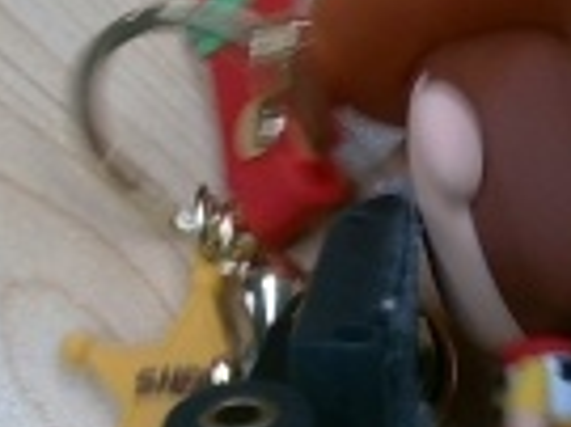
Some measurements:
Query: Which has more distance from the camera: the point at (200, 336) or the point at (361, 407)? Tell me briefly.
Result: The point at (200, 336) lies farther out.
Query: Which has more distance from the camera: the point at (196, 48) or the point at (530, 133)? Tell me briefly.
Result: The point at (196, 48) lies farther out.
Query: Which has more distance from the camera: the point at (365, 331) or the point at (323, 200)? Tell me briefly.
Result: The point at (323, 200) lies farther out.
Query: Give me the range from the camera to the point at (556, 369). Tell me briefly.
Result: Somewhere near 8.0 centimetres.
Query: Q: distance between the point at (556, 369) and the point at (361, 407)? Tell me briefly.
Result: Roughly 2.1 centimetres.
